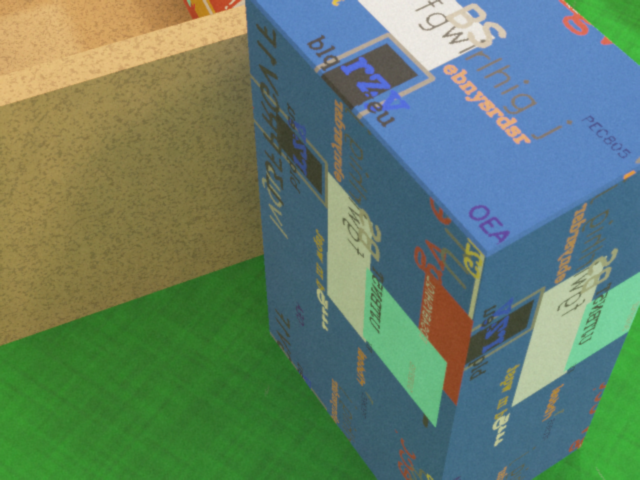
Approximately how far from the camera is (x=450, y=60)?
0.903 feet

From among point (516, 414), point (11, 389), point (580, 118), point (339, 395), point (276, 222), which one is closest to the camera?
point (580, 118)

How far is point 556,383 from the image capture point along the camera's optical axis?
1.085 ft

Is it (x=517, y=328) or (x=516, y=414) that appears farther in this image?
(x=516, y=414)

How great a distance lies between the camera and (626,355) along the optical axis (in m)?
0.421

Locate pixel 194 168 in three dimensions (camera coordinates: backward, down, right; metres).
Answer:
(-0.393, -0.025, -0.044)

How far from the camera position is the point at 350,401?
376 mm

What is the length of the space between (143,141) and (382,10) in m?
0.117

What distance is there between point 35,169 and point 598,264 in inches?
7.20

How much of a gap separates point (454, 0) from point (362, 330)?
0.333 feet

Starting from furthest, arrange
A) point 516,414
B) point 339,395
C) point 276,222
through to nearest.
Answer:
point 339,395, point 276,222, point 516,414

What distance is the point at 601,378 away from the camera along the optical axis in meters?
0.354

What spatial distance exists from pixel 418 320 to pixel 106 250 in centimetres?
15.7

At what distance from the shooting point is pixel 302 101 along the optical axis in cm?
29.1

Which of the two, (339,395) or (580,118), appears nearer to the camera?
(580,118)

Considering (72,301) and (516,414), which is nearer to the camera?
(516,414)

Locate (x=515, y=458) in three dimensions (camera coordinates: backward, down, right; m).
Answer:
(-0.361, 0.071, 0.063)

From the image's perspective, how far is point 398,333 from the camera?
30.8cm

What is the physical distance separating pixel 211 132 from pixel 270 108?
0.072 m

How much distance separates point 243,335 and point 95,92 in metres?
0.122

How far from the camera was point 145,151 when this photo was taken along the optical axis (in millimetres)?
376

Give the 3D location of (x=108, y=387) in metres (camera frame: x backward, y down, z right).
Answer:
(-0.414, 0.055, -0.078)

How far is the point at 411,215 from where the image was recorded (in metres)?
0.264
